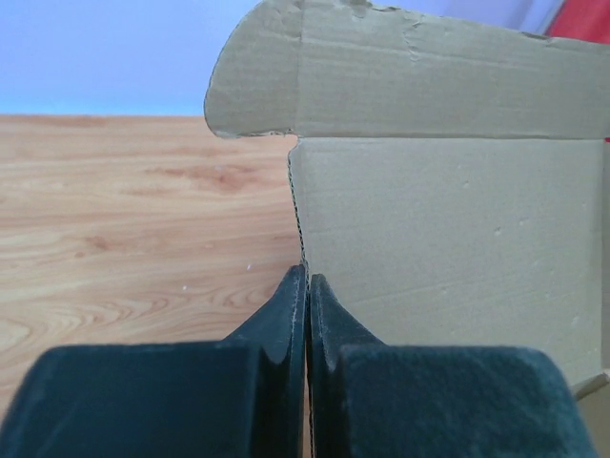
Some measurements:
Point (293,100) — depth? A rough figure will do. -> 163 mm
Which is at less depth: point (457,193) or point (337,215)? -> Point (337,215)
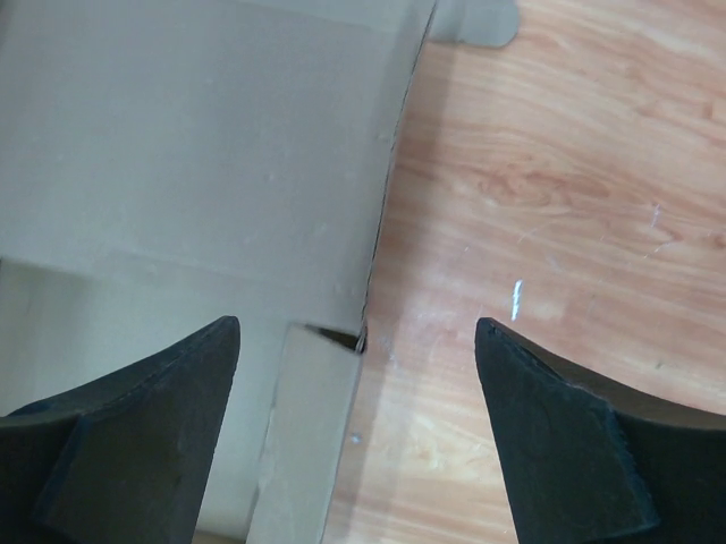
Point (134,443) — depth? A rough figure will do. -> 82 mm
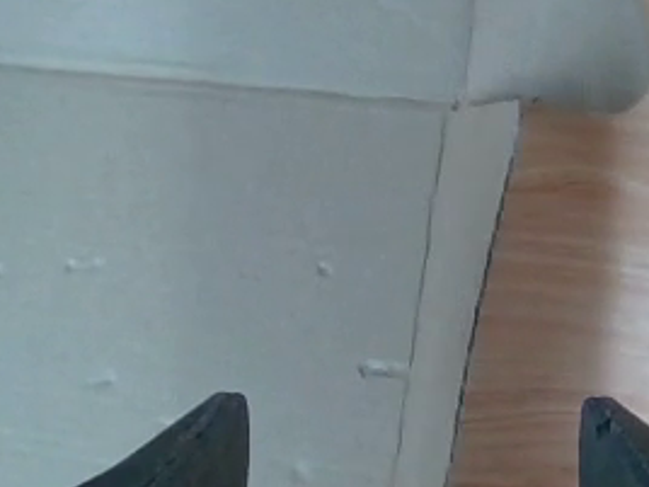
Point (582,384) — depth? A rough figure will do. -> 248 mm
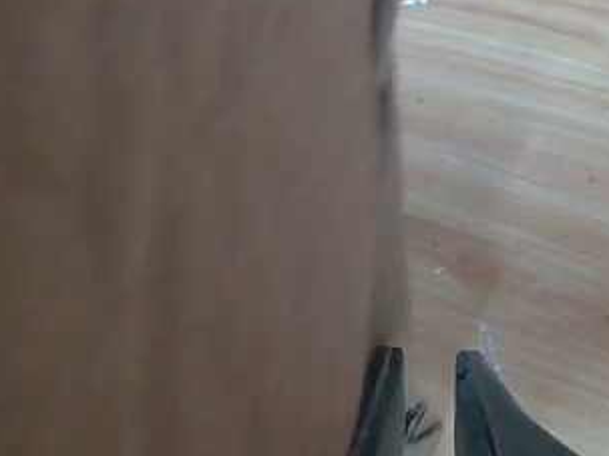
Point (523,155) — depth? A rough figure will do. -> 270 mm
